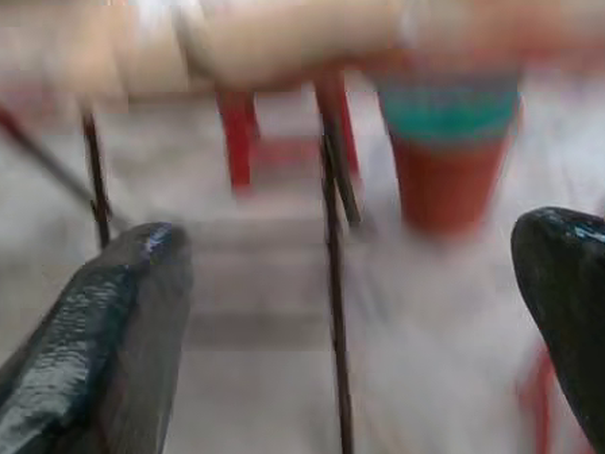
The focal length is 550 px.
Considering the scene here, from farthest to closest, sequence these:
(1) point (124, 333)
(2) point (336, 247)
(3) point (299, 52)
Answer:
(2) point (336, 247) > (3) point (299, 52) > (1) point (124, 333)

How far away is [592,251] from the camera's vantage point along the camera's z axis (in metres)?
0.07

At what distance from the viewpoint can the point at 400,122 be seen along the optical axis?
3.113ft

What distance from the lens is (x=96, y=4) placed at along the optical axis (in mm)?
330

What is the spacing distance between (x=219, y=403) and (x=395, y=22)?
0.81m

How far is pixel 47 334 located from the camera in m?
0.06

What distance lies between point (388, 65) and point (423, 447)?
74.7 centimetres

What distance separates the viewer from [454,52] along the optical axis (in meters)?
0.23

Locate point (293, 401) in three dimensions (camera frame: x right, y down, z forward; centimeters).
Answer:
(-1.6, 29.3, 90.9)

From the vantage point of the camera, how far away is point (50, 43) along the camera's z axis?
294mm

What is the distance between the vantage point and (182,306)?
0.09 meters

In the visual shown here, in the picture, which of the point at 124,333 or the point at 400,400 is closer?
the point at 124,333

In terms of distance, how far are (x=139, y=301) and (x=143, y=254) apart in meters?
0.01

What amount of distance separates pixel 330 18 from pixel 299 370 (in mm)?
789

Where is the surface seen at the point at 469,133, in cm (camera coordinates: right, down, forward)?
(27.2, -15.4, 90.0)

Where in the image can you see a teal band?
(450,112)

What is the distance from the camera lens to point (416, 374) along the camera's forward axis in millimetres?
918

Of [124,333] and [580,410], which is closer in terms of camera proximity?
[124,333]
